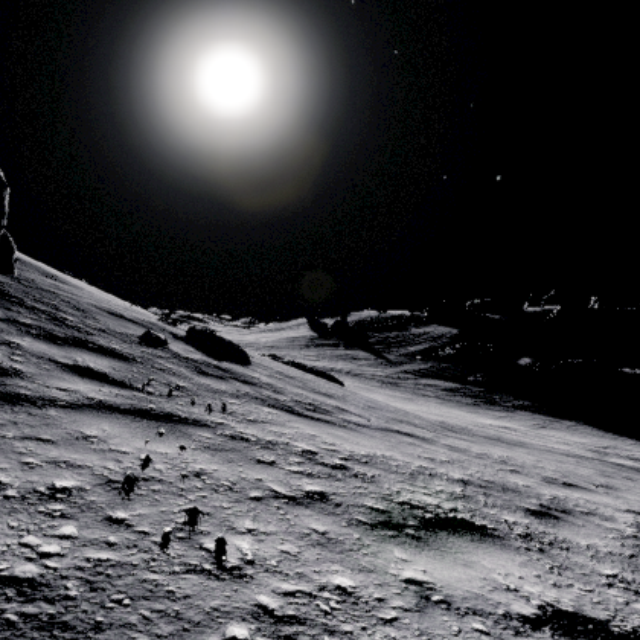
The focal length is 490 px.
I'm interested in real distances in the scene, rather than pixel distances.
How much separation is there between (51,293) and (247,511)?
7.03 m

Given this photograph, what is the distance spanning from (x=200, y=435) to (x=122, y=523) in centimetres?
156

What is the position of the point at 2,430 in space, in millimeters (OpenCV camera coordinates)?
(-1638, 586, 2565)

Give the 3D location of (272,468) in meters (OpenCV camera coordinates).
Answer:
(-0.30, 0.96, 3.06)

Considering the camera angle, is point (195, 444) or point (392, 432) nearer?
point (195, 444)

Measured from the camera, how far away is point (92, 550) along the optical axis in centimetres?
164

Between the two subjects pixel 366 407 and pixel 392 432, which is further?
pixel 366 407

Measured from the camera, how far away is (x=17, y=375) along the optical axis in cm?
377

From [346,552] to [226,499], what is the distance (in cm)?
65

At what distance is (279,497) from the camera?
2.56 m

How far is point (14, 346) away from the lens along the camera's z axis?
14.5 ft

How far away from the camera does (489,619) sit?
1.79 m

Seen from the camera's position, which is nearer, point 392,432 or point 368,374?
point 392,432

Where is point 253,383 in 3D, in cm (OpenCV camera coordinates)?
(-92, 93, 689)

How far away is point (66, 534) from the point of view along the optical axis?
171cm

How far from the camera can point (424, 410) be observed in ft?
62.4

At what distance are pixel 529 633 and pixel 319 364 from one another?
3645cm

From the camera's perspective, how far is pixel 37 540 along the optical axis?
1.63m

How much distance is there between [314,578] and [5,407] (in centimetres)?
223

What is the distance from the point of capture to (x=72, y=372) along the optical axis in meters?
4.29

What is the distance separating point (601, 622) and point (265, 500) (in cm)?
161

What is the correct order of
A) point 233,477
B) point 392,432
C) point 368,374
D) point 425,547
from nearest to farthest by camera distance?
point 425,547 → point 233,477 → point 392,432 → point 368,374

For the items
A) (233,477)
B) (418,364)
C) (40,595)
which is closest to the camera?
(40,595)
